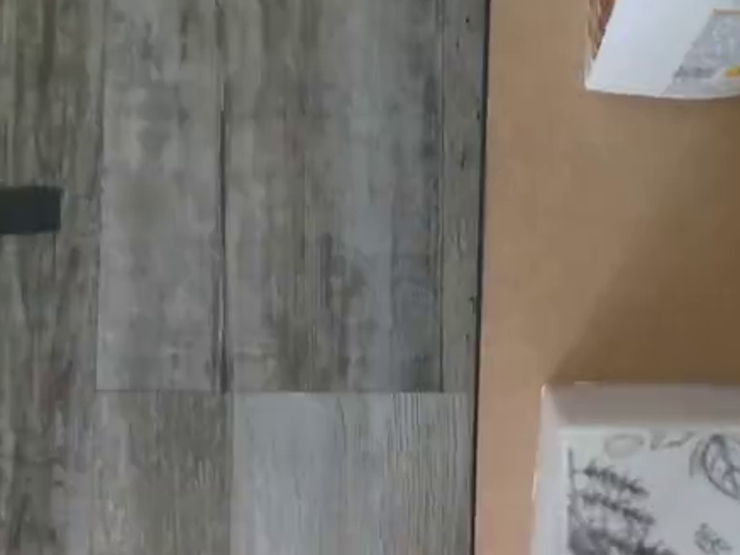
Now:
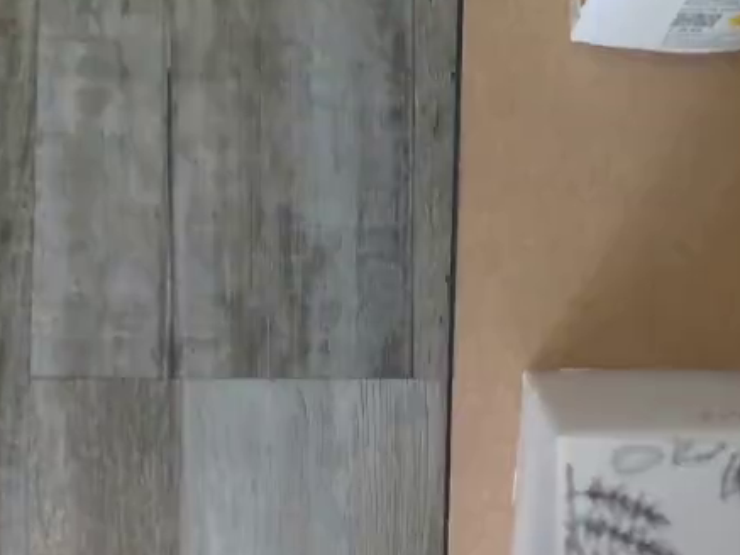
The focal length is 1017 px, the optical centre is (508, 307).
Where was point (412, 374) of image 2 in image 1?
[441, 388]
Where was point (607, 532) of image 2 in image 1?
[599, 502]
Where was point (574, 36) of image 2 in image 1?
[588, 85]
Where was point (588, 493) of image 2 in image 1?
[585, 471]
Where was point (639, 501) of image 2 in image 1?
[624, 478]
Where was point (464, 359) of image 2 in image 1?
[489, 373]
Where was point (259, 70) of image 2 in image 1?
[304, 111]
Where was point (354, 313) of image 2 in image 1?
[388, 332]
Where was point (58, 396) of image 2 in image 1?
[121, 408]
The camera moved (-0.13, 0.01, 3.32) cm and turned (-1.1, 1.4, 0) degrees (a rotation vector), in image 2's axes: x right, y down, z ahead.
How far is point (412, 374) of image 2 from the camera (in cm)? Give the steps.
Match in image 1: (441, 388)
Lens distortion: small
With the camera's turn undone = (441, 388) rotated by (1.1, -1.4, 0) degrees = (416, 369)
Shift in y = 369 - 374 = -5 px, too small to triangulate
Estimated depth ≈ 36.8 cm
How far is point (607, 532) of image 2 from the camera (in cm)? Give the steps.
Match in image 1: (599, 502)
Lens distortion: small
With the camera's turn undone = (599, 502) rotated by (1.1, -1.4, 0) degrees = (574, 481)
Shift in y = 481 - 532 = -51 px
Pixels from centre = 481 - 307 = 174 px
Depth = (focal length * move down - pixels from centre * move ahead) / shift = (1017 * 0.01 - 174 * 3.32) / (-51) = (10.17 - 577.68) / (-51) = -567.51 / (-51) = 11.1 cm
